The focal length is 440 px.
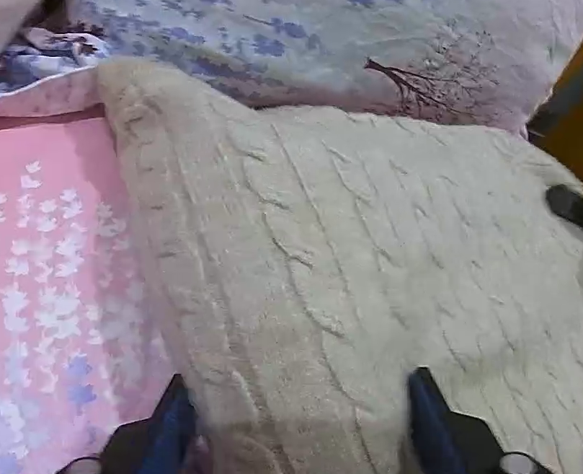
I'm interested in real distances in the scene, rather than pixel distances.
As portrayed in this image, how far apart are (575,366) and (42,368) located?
0.21 meters

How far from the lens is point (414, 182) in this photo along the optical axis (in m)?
0.18

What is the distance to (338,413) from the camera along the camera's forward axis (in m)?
0.10

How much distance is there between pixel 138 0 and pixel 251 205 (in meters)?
0.12

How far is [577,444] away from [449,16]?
0.764 feet

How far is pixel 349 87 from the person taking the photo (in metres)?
0.24

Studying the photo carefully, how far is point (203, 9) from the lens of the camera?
18.7 centimetres

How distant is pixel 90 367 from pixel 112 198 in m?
0.07

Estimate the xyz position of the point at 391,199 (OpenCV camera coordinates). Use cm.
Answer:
(3.8, -1.4, 16.5)

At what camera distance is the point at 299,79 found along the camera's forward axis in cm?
22.8

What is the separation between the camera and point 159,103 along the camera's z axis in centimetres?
14.9

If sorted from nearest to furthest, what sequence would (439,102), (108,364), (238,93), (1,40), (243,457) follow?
(243,457) → (108,364) → (1,40) → (238,93) → (439,102)

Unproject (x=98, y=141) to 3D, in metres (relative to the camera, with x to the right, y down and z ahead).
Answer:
(-0.084, -0.042, 0.179)

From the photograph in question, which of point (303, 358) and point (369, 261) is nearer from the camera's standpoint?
point (303, 358)

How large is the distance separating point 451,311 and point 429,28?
170 millimetres

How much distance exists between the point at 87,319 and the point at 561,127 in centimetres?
170.1

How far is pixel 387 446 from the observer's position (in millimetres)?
102

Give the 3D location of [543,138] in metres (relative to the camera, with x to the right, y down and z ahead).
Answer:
(0.941, -0.384, 1.458)

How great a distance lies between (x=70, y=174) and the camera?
163 mm

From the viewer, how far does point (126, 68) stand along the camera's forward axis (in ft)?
0.54

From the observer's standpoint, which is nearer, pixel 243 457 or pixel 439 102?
pixel 243 457

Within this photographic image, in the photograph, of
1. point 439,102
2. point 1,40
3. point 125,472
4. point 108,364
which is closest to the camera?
point 125,472

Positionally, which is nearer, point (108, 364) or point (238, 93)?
point (108, 364)
